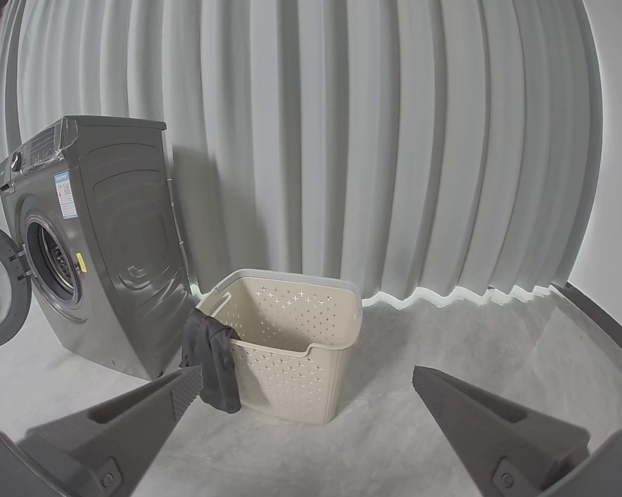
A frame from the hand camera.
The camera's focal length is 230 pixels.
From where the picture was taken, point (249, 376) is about 0.50 meters away.
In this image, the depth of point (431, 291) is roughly 1.12 meters.
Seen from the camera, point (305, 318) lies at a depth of 0.69 meters.
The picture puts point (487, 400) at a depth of 0.06 meters.
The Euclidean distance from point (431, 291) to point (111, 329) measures 1.38 meters.
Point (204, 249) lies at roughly 1.02 meters from the camera.
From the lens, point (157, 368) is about 0.64 meters away.
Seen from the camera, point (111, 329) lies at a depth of 0.52 meters.
